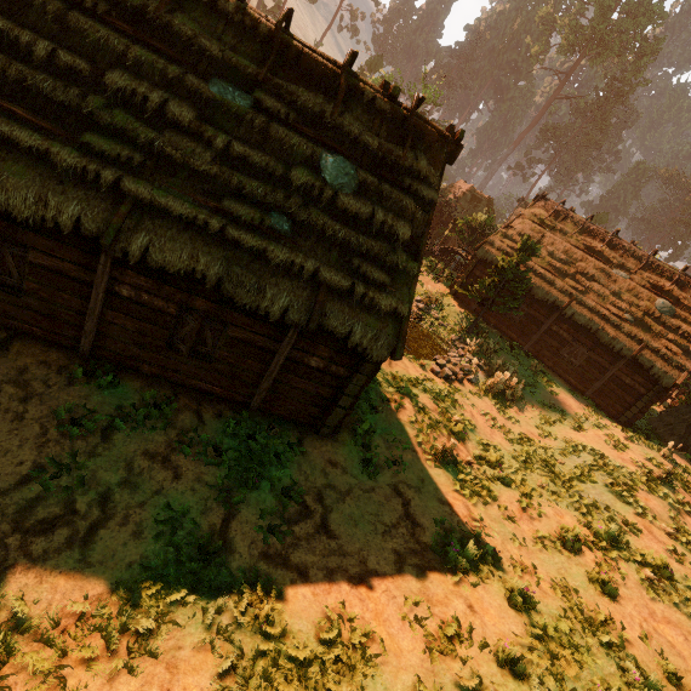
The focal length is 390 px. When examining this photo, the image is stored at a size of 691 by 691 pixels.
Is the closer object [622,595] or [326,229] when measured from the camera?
[326,229]

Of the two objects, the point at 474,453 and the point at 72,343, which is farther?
the point at 474,453

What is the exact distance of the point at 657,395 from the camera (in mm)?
20080

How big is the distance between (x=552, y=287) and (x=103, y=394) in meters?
22.6

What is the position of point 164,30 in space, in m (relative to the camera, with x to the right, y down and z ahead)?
(-3.74, -6.50, 7.69)

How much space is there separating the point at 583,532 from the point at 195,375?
36.4ft

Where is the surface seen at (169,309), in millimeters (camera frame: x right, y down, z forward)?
(-3809, -787, 8270)

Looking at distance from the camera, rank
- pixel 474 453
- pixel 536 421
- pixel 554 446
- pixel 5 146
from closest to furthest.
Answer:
1. pixel 5 146
2. pixel 474 453
3. pixel 554 446
4. pixel 536 421

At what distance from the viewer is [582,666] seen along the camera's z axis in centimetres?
679

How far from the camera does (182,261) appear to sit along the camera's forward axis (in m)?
7.35

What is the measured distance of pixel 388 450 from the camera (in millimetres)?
11183

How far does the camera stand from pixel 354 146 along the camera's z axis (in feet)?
30.1

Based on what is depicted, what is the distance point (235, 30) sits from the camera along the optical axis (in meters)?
8.32

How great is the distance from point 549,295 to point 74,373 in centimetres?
2263

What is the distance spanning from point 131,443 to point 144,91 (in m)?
6.83

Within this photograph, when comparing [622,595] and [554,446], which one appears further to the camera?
[554,446]

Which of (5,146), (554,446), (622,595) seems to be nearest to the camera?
(5,146)

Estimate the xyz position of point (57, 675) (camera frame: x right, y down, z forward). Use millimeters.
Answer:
(-3445, 3937, 4730)

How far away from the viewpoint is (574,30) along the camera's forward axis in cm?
5397

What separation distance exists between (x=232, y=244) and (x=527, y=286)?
19118 mm

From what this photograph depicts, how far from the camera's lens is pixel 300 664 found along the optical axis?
558 centimetres

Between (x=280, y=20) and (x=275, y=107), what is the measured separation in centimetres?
216

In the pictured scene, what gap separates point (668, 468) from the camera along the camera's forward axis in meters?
14.5
